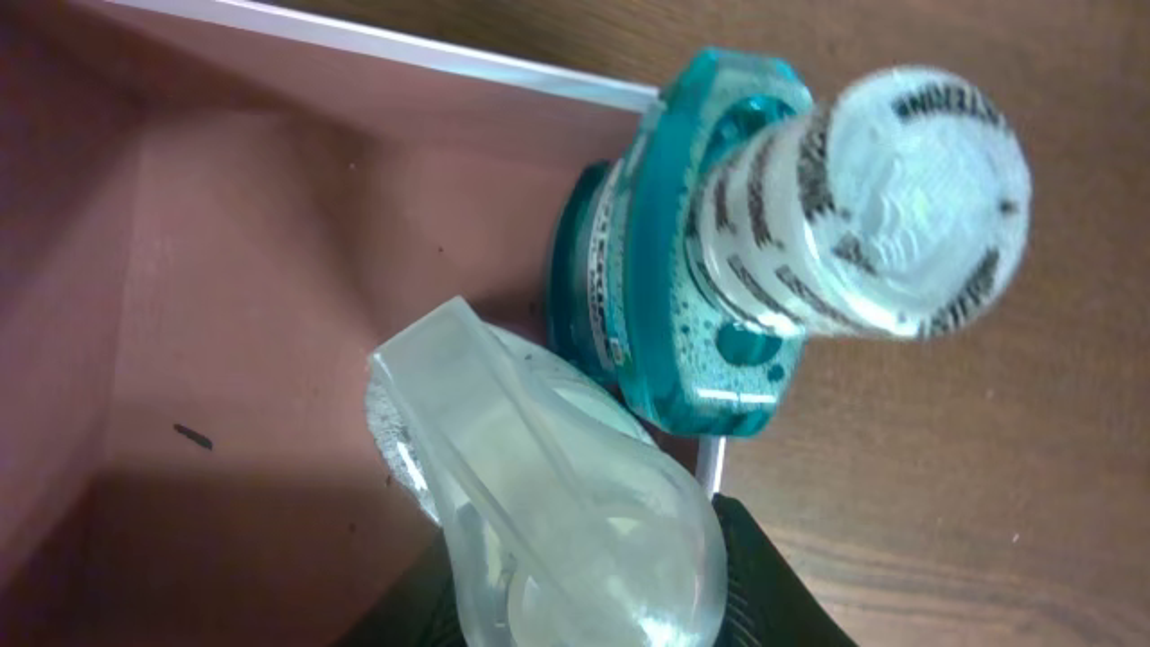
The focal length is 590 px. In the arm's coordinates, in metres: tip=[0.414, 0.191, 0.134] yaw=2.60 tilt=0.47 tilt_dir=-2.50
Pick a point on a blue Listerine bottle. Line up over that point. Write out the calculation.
Blue Listerine bottle: at (787, 221)
Going straight down, the gripper lands at: (568, 535)
Offset right in the picture ≈ 0.020 m
Offset up in the picture ≈ 0.046 m
Picture right, in the arm's axes = (cos(yaw), sin(yaw)) = (cos(2.60), sin(2.60)) = (-0.857, 0.516)
Picture up, in the arm's axes = (-sin(yaw), cos(yaw)) = (-0.516, -0.857)
Move = offset right × picture right + offset up × picture up = 0.020 × (-0.857, 0.516) + 0.046 × (-0.516, -0.857) = (-0.041, -0.029) m
New position = tip + move = (0.414, 0.191) + (-0.041, -0.029) = (0.373, 0.162) m
Distance to move = √((-0.041)² + (-0.029)²) = 0.050 m
Lined up before moving (within 0.02 m)? 0.050 ≥ 0.02, so no
